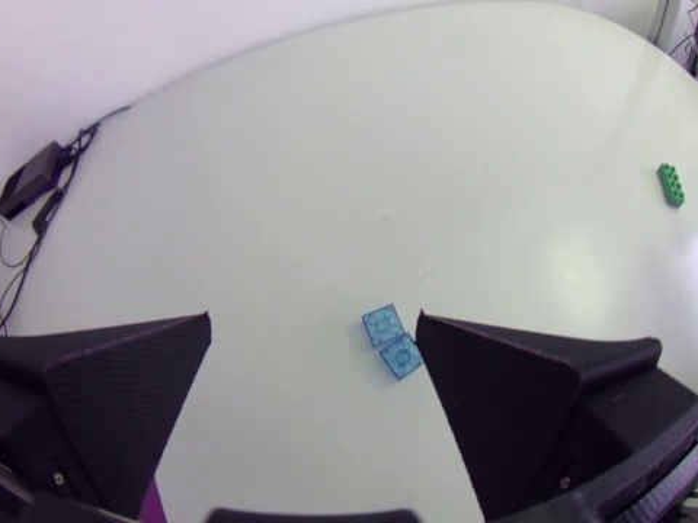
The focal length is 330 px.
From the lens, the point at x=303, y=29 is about 55.9 centimetres away.
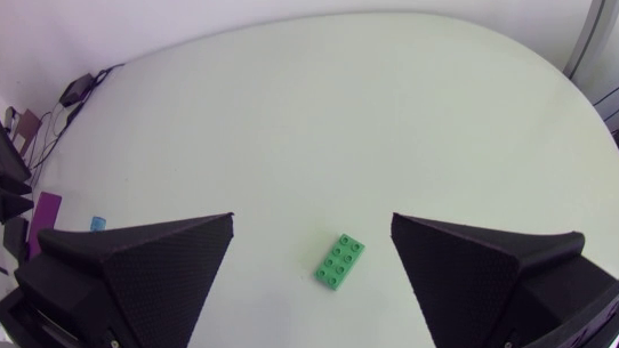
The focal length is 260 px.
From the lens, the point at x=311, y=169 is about 37.9 centimetres away.
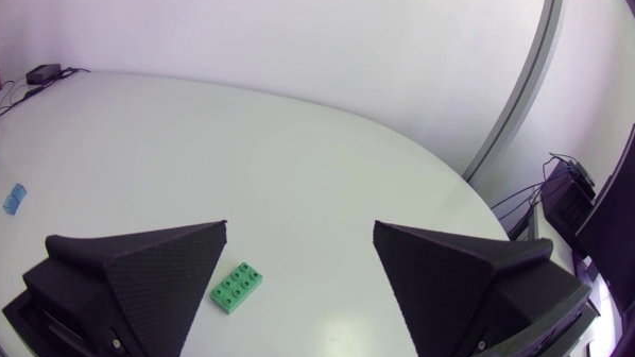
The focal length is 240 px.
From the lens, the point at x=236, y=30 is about 57.0 centimetres away.
